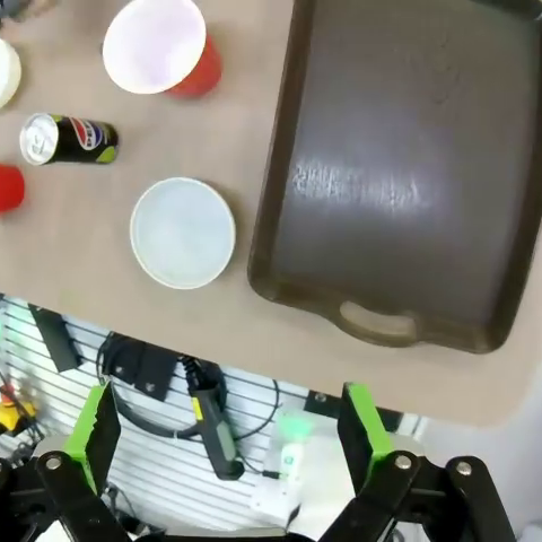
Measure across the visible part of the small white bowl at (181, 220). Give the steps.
Real span ≈ 12.2 cm
Edges: (182, 177), (182, 288)
Apparent span = 288 − 177 = 111 px
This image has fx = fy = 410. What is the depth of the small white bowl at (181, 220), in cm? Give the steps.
Depth = focal length × real span / apparent span = 410 × 12.2 / 111 = 45.1 cm
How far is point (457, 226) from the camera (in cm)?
36.7
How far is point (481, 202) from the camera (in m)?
0.35
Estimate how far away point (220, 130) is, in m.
0.42
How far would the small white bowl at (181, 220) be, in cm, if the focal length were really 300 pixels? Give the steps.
Depth = focal length × real span / apparent span = 300 × 12.2 / 111 = 33.0 cm
